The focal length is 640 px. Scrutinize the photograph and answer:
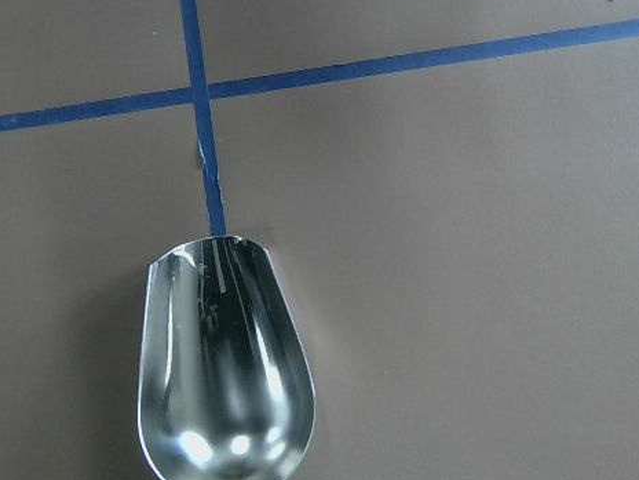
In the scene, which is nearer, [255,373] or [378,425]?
[255,373]

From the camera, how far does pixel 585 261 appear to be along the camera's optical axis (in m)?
0.381

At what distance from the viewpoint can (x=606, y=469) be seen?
38.0cm

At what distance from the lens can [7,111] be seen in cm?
39.8

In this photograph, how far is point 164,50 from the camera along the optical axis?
39.3 centimetres

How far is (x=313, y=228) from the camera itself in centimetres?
38.9

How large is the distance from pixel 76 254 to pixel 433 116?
235 millimetres

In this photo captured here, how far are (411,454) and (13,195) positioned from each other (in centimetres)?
29.1

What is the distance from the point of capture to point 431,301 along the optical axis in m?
0.386

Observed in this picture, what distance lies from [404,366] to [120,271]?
18.3 cm

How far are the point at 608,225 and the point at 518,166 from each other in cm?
6.4

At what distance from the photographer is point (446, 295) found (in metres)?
0.385

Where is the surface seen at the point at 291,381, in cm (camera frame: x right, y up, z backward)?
(-1.6, -7.9, -35.8)

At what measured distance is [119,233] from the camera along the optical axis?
39.5 centimetres

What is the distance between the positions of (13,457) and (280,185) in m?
0.233

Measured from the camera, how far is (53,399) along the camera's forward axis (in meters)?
0.396

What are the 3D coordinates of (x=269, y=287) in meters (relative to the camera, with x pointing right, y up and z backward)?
(-0.029, -0.028, -0.373)

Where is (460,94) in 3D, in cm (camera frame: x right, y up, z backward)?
(8.6, 8.9, -38.5)

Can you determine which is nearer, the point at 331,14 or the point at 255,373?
the point at 255,373

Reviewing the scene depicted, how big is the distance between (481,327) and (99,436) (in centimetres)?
24.1
